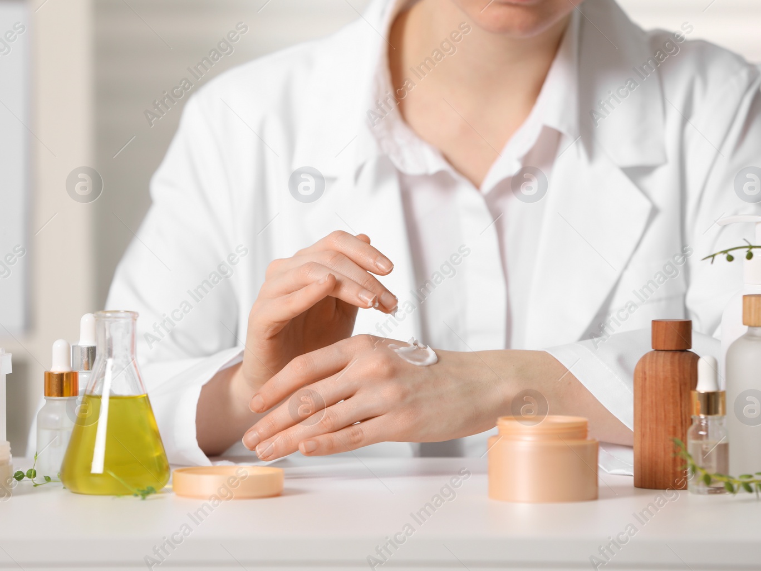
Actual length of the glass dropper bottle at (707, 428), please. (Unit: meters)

0.083m

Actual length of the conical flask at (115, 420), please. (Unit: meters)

0.109m

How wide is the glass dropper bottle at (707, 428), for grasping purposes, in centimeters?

2.3cm

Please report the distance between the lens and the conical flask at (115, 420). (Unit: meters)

0.728m

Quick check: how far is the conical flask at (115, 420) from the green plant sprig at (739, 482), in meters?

0.370m

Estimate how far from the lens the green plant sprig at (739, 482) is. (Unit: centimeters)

71.5cm

